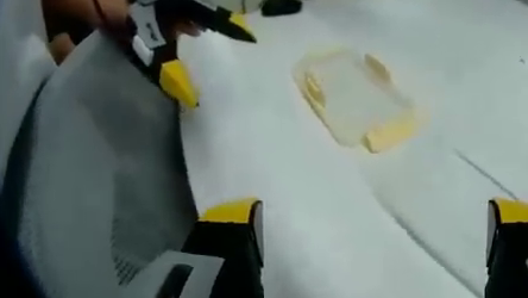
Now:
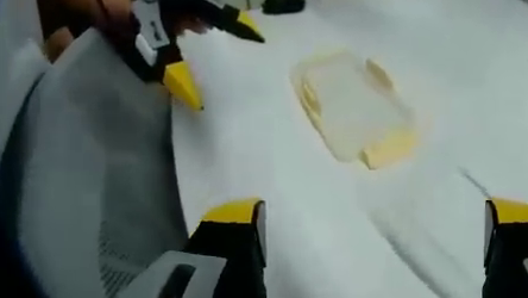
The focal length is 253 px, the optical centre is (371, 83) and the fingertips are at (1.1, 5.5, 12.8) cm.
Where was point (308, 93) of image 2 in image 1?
[312, 86]
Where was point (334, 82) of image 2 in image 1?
[336, 76]
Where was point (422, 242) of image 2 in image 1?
[425, 220]
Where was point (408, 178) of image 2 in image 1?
[409, 160]
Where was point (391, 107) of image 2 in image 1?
[390, 98]
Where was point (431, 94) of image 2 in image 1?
[427, 86]
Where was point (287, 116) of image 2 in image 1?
[289, 109]
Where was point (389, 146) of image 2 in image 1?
[389, 132]
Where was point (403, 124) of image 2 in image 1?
[403, 112]
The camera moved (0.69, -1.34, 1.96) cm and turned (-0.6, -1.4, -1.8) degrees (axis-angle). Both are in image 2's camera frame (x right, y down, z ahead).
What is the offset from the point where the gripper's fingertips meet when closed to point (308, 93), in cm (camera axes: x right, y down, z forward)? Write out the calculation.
Match in image 1: (312, 86)
Lens distortion: too large to triangulate
Estimated depth ≈ 30.9 cm
Right of the camera ≈ -7.9 cm
Down from the camera ≈ 1.3 cm
Offset = (right, down, depth) - fingertips = (-7.9, 1.3, 30.9) - (1.1, 5.5, 12.8) = (-9.0, -4.2, 18.1) cm
If I closed now, would that point be between the fingertips? no
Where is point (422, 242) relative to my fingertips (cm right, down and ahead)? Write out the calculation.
Match in image 1: (425, 220)
Lens distortion: too large to triangulate
Estimated depth ≈ 18.2 cm
Right of the camera ≈ 4.4 cm
Down from the camera ≈ 13.6 cm
Offset = (right, down, depth) - fingertips = (4.4, 13.6, 18.2) - (1.1, 5.5, 12.8) = (3.3, 8.1, 5.4) cm
If I closed now, would that point be between the fingertips? no
